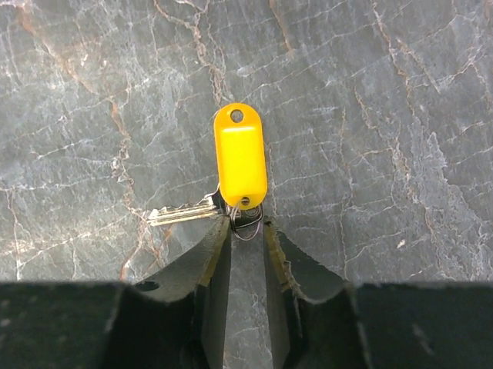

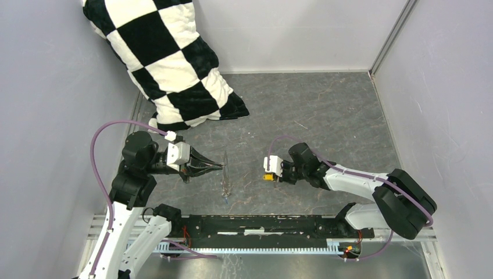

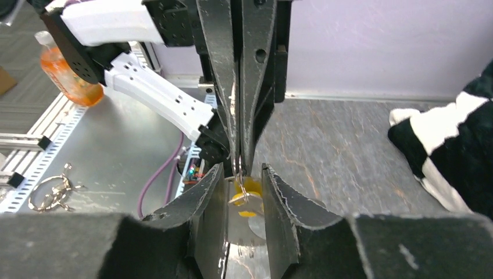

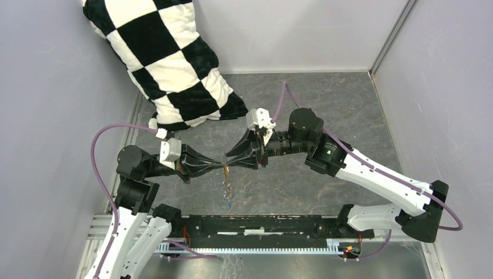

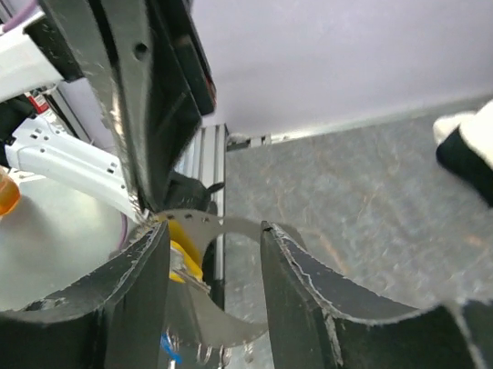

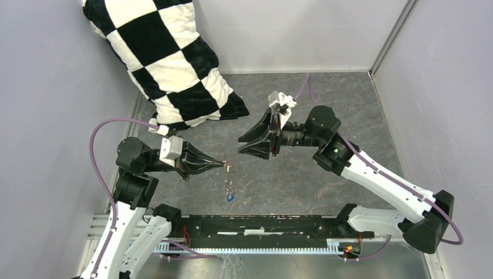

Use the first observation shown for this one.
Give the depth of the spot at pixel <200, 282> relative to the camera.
3.1 inches, roughly.
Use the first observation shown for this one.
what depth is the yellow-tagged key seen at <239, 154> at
5.7 inches.
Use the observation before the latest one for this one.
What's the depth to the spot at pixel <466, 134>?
Roughly 21.5 inches from the viewpoint.
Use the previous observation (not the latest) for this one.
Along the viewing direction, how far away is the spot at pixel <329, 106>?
It's 30.9 inches away.
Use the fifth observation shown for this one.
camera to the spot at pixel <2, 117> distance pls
Roughly 17.8 inches.
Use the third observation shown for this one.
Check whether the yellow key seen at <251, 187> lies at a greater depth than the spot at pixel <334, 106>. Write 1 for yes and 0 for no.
0
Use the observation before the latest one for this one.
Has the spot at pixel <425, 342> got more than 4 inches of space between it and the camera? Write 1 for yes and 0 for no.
0
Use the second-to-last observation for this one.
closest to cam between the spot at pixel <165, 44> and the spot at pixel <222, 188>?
The spot at pixel <165, 44> is nearer the lens.
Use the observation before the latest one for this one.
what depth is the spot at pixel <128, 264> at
It's roughly 3.9 inches from the lens.
